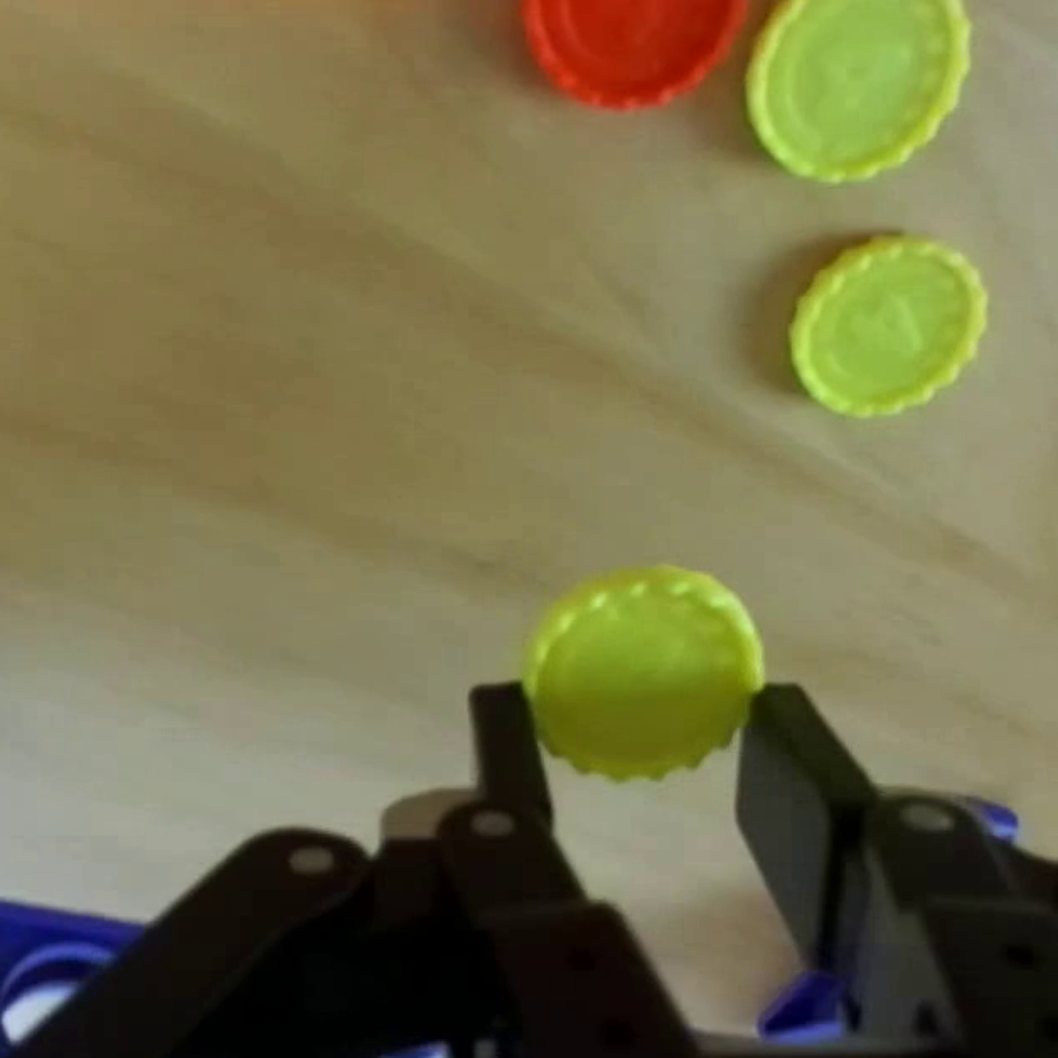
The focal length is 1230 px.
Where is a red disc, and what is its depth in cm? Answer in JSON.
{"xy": [627, 53], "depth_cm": 18.1}
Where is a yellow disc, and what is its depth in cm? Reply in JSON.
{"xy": [642, 676], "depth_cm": 16.4}
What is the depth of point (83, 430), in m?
0.222
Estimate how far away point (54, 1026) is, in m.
0.097
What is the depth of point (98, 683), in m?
0.260
